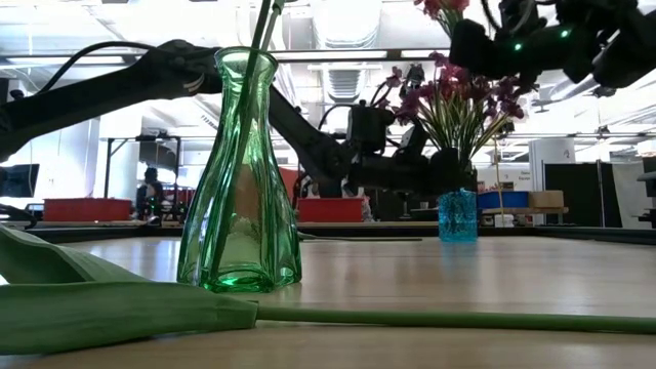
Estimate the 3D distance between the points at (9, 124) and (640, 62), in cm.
72.6
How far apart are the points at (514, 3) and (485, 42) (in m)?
0.06
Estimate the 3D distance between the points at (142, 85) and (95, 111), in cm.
6.9
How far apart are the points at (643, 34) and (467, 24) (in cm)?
19.0
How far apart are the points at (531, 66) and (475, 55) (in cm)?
7.5
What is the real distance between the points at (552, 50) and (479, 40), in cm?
9.4
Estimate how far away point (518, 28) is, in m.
0.47
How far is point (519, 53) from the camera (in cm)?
46.1
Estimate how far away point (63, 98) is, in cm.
40.6
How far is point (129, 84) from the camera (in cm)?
43.3
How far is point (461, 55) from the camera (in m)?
0.47
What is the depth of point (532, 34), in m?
0.45
